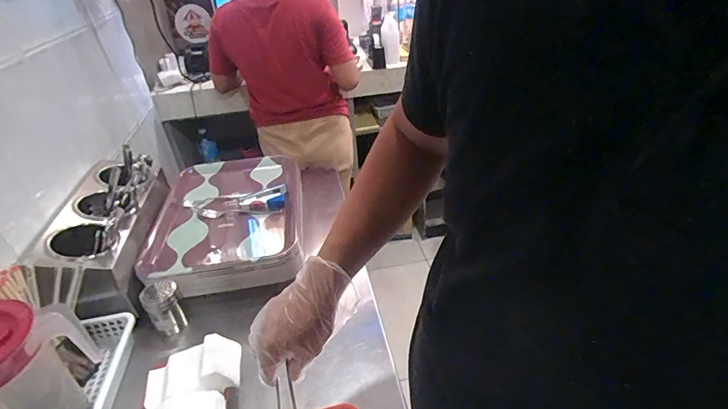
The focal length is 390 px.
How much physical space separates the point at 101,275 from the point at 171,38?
1.50 meters

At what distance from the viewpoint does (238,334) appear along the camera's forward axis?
0.79m

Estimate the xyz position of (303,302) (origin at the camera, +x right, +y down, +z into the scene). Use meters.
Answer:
(-0.076, 0.122, 0.489)

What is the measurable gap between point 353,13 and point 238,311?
175.6cm

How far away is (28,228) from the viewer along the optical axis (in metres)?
0.74

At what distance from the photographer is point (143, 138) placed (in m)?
1.39

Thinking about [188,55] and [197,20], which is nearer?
[188,55]

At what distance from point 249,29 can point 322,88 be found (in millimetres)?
300

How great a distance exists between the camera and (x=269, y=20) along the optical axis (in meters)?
1.20

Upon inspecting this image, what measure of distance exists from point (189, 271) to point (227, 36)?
30.92 inches

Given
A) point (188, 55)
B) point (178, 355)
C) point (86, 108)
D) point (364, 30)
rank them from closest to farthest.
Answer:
point (178, 355)
point (86, 108)
point (188, 55)
point (364, 30)

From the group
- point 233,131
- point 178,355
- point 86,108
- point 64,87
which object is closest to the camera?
point 178,355

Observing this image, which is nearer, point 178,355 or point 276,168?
point 178,355

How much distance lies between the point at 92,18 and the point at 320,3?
65.1 centimetres

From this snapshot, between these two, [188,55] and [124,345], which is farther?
[188,55]

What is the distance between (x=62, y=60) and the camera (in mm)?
988

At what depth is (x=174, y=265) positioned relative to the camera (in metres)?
0.78

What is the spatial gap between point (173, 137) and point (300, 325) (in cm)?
133.2

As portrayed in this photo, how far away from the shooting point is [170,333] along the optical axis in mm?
755

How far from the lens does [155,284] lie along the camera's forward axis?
729 millimetres

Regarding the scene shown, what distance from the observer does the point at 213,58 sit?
1.39 m

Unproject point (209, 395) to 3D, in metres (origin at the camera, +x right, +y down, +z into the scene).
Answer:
(-0.217, 0.267, 0.557)

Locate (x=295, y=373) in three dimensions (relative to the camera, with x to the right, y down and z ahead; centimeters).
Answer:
(-9.1, 22.4, 52.5)
